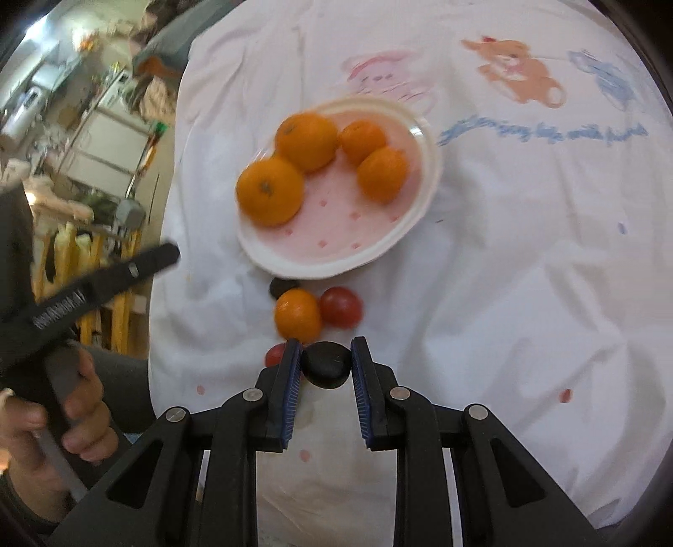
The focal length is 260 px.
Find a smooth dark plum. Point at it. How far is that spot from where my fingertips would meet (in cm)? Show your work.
Where the fingertips would meet: at (329, 352), depth: about 12.9 cm
Smooth dark plum: at (327, 365), depth: about 10.9 cm
Ahead = object depth - fingertip depth = 10.9 - 12.9 = -2.0 cm
Right of the fingertips: about -0.1 cm
Down from the fingertips: about 0.0 cm
Straight-line distance = sqrt(ahead^2 + right^2 + down^2) = sqrt((-2.0)^2 + (-0.1)^2 + 0.0^2) = 2.0 cm
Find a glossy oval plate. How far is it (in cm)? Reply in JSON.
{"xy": [425, 185], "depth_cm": 17.0}
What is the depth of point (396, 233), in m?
0.171
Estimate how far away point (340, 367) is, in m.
0.108
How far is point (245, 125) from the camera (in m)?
0.291
